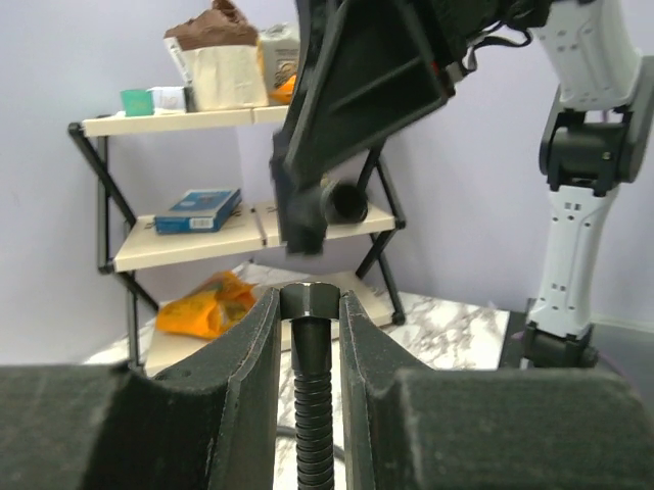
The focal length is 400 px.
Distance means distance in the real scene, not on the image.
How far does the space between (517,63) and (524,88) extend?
45mm

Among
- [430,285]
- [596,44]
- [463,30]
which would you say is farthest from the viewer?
[430,285]

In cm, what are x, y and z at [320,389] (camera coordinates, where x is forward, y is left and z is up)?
(14.4, 0.3, -5.0)

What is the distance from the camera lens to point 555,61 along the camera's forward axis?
1.205 ft

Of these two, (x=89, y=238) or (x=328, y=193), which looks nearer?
(x=328, y=193)

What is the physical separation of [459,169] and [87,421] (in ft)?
2.860

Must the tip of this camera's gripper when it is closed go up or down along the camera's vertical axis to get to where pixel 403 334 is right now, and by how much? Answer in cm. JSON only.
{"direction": "down", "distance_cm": 14.7}

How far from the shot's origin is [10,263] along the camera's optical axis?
0.644 metres

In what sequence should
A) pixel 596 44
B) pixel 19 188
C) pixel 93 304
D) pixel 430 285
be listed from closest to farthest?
pixel 596 44
pixel 19 188
pixel 93 304
pixel 430 285

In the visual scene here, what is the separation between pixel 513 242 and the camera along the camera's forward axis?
0.834 m

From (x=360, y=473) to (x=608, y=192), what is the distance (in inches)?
19.16

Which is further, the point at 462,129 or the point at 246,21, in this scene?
the point at 462,129

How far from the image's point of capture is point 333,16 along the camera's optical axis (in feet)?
0.573

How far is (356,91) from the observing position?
0.186 metres

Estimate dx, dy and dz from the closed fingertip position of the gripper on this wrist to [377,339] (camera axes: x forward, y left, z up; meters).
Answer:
(-0.051, -0.018, -0.003)

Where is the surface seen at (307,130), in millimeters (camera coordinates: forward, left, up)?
(181, 10, 54)

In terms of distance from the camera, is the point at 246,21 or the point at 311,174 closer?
the point at 311,174

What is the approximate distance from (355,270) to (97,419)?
0.978m

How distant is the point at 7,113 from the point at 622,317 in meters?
1.140

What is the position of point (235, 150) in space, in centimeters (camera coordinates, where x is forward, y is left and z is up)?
(106.2, 25.0, 26.4)

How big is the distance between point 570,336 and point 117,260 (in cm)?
65.2

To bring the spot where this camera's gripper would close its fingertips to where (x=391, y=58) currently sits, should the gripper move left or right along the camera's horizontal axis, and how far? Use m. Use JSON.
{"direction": "right", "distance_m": 0.035}

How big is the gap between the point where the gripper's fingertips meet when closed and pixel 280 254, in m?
0.952

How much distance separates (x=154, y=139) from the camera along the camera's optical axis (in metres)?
0.852

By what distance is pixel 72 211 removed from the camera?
0.716m

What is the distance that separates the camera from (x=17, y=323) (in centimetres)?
66.4

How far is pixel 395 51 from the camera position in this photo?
0.185 m
